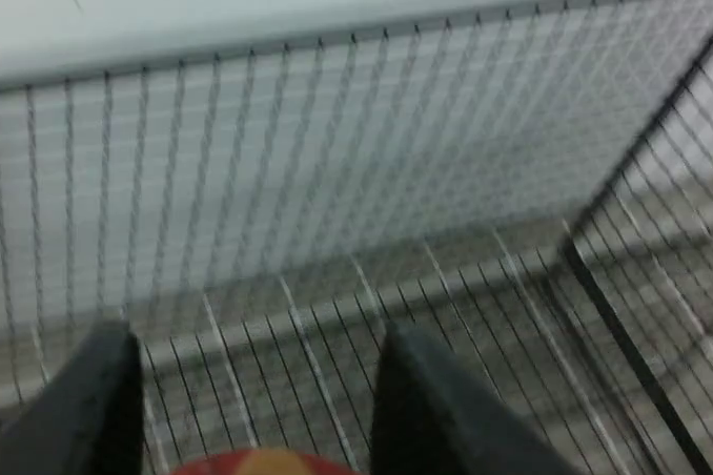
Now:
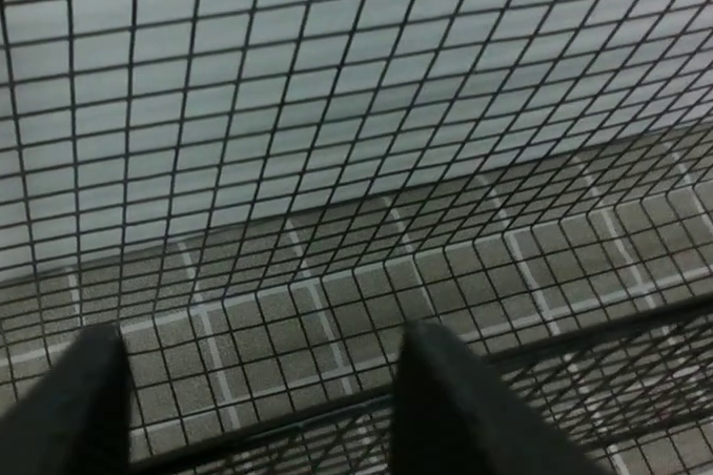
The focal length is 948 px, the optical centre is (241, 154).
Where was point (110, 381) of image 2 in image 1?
on the gripper
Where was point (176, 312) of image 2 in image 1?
hidden
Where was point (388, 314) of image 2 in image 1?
[275, 366]
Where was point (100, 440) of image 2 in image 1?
on the gripper
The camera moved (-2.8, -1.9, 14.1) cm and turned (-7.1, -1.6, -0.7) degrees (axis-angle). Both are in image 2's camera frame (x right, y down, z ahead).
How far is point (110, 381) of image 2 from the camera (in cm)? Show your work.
Same point in image 1: it moves with the camera, so can't triangulate
Depth ≈ 10.0 cm
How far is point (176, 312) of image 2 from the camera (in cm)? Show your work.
Same point in image 1: hidden, so can't triangulate
Depth ≈ 39.6 cm
